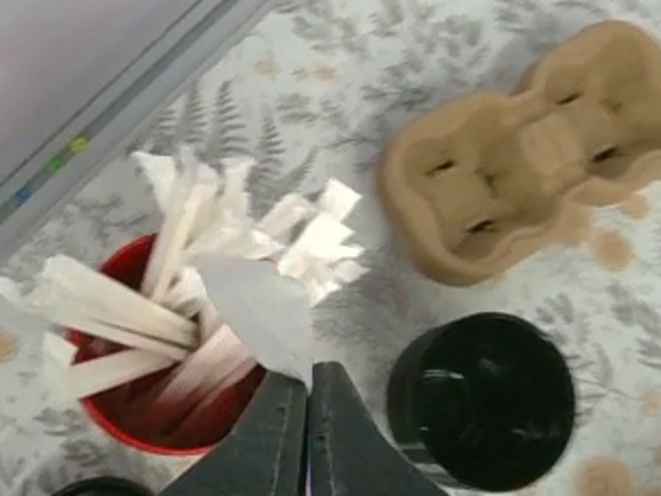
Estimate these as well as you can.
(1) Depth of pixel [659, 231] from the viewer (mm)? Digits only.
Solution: 652
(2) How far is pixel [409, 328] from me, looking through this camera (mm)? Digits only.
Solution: 599
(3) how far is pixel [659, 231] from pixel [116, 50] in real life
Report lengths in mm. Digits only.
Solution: 392
